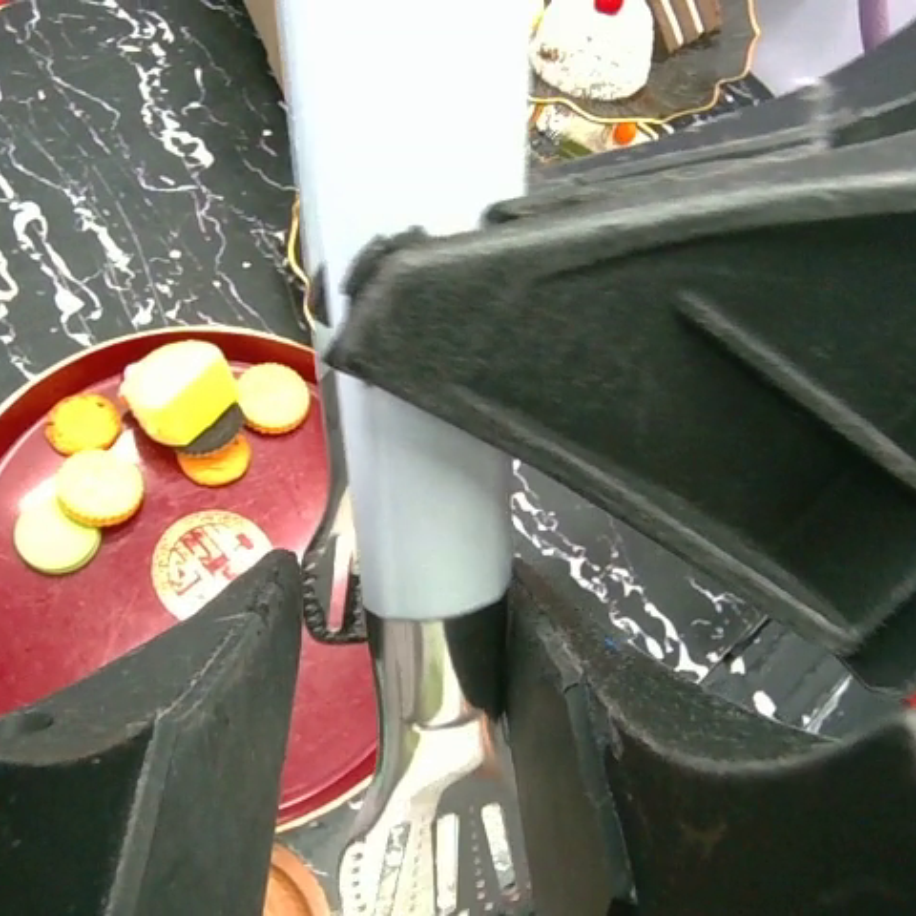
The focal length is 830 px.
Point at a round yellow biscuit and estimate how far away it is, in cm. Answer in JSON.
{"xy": [98, 478], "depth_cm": 47.3}
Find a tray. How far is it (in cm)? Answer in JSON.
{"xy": [25, 630], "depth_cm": 44.8}
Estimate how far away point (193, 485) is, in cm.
50.3
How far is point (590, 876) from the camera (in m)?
0.068
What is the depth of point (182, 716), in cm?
7.5
